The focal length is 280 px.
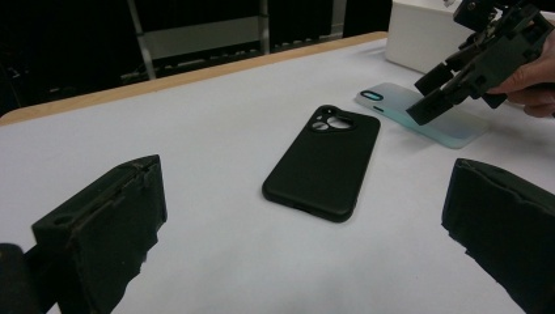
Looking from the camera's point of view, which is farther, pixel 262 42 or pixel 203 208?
pixel 262 42

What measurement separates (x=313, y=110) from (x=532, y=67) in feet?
0.699

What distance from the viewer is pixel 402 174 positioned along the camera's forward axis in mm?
262

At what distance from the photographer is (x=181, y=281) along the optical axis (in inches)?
7.11

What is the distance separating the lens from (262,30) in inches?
70.41

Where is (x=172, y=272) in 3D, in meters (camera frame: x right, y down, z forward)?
(-0.069, 0.077, 0.186)

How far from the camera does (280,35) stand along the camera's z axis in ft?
7.665

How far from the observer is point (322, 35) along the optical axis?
2544 mm

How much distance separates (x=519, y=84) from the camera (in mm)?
259

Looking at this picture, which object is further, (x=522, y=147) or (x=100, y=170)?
(x=522, y=147)

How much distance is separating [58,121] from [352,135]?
0.347 metres

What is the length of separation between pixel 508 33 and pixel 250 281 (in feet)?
0.954

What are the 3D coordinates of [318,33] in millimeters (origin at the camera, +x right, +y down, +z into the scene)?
(378, -1096, 2510)

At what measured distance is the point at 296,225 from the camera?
0.709ft

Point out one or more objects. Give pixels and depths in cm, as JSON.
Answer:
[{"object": "black case", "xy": [323, 160], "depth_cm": 26.4}]

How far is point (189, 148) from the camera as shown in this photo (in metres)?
0.297

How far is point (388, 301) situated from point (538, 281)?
0.122 meters

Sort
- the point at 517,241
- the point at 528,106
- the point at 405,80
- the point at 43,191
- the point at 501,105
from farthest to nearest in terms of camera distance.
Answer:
the point at 405,80, the point at 501,105, the point at 528,106, the point at 43,191, the point at 517,241
